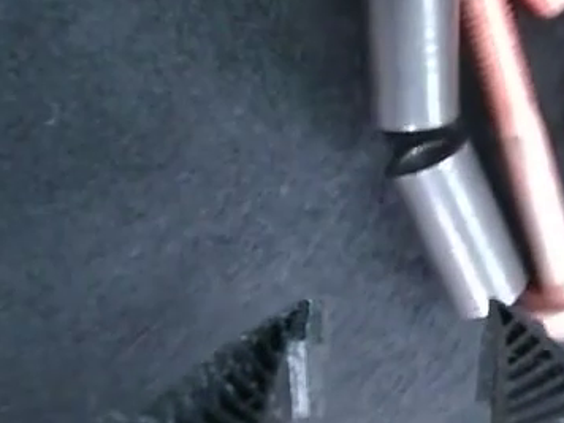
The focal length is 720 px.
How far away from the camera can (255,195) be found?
156 millimetres

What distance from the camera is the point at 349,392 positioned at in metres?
0.175

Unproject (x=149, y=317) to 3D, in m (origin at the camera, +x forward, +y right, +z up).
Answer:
(0.169, -0.030, -0.024)

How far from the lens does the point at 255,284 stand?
0.539ft

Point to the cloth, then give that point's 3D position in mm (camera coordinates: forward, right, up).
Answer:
(48, 83), at (149, -46, 25)

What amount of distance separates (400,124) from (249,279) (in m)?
0.053

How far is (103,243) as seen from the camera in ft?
0.531

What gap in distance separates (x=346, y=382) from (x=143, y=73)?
0.281 ft

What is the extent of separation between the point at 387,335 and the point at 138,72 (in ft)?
0.265

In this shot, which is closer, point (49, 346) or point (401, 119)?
point (401, 119)

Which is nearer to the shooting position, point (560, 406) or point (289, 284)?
point (560, 406)

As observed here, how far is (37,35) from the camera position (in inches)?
5.71

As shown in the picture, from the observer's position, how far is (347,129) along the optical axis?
0.490ft

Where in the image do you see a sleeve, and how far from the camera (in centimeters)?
(461, 225), 14.2 centimeters

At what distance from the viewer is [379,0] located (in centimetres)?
12.6

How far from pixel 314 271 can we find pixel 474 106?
51 mm

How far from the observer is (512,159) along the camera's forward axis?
0.140 metres

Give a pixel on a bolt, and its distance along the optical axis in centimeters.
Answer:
[525,152], 13.9 centimeters

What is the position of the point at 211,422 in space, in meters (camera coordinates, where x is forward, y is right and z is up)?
(0.101, -0.010, -0.029)
